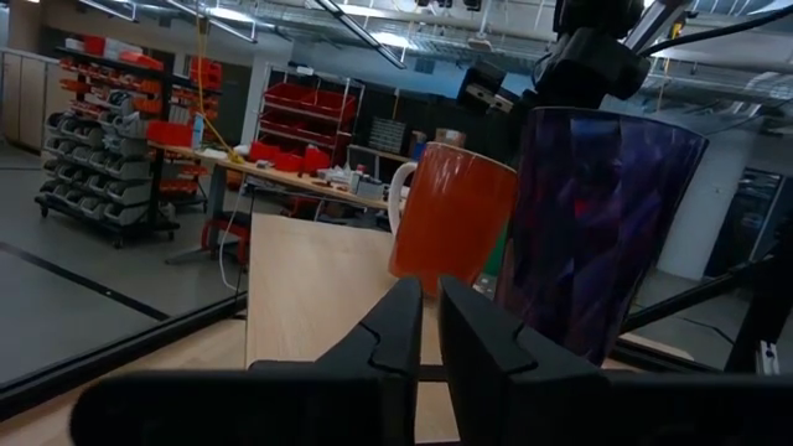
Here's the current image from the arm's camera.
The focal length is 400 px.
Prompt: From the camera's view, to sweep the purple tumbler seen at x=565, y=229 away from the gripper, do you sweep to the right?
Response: yes

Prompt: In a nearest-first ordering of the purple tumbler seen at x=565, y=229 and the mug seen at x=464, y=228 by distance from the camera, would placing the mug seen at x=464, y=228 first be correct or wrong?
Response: wrong

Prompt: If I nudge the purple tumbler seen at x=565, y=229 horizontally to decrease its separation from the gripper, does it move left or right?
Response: left

